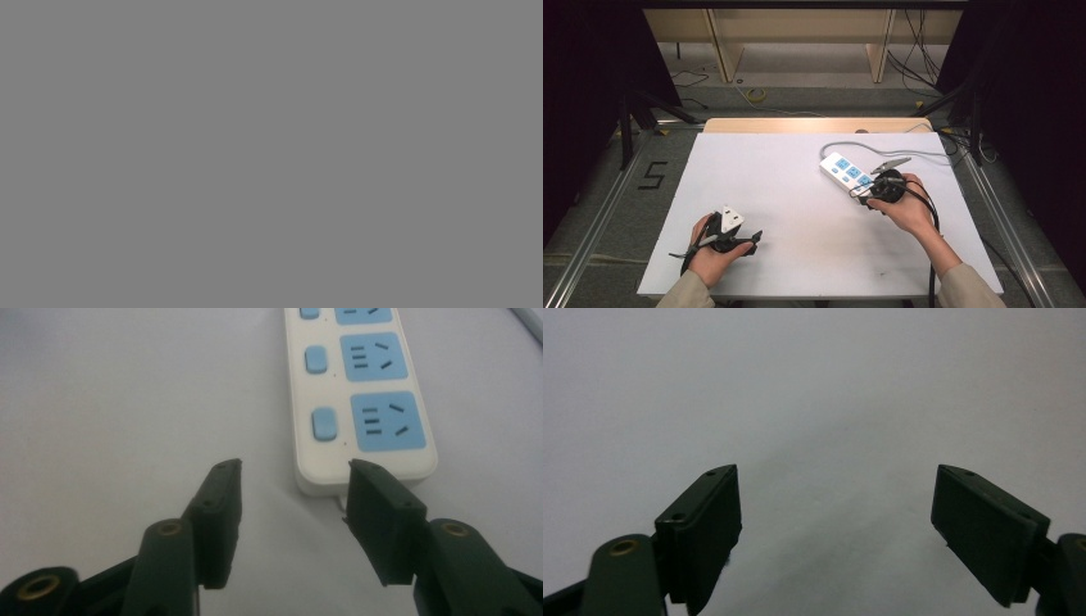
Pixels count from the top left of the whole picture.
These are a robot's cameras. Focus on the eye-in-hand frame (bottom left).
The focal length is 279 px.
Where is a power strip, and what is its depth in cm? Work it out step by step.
Position in the image: (358, 391)
Edges: (292, 409), (423, 400)
Apparent span = √((423 − 292)² + (409 − 400)²) = 131 px
True span ≈ 7.1 cm
Depth = focal length × true span / apparent span = 279 × 7.1 / 131 = 15.1 cm
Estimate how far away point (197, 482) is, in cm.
17.0
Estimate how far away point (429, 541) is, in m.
0.065
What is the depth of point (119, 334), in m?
0.217
